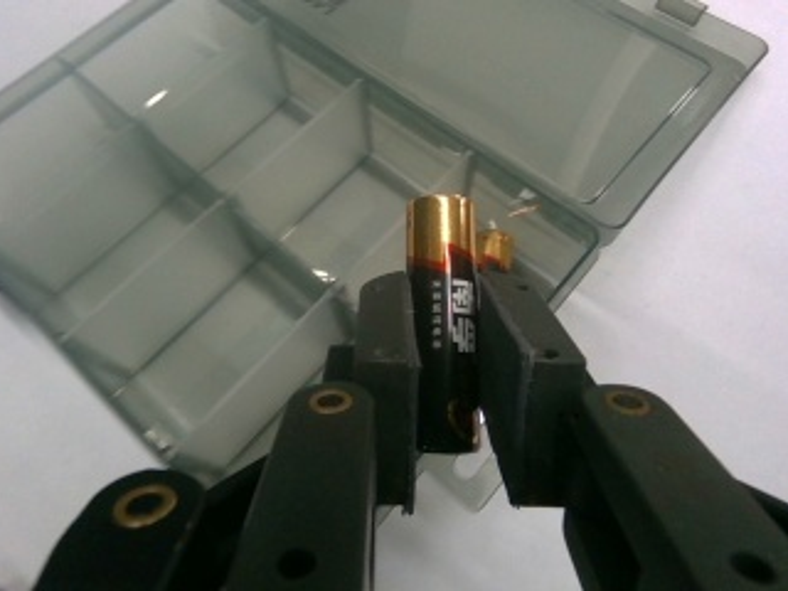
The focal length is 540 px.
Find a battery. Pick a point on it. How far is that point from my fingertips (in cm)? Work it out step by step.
Where the fingertips would meet: pixel (435, 326), depth ≈ 11.2 cm
Battery: pixel (442, 277), depth ≈ 9.2 cm
Forward = object depth − fingertip depth = 9.2 − 11.2 = -2.0 cm
Right of the fingertips ≈ 0.0 cm
Down from the fingertips ≈ -1.0 cm
Distance = √(forward² + right² + down²) = √((-2.0)² + 0.0² + (-1.0)²) = 2.2 cm
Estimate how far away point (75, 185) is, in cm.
18.1
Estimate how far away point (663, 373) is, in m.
0.183
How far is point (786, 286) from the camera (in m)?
0.193
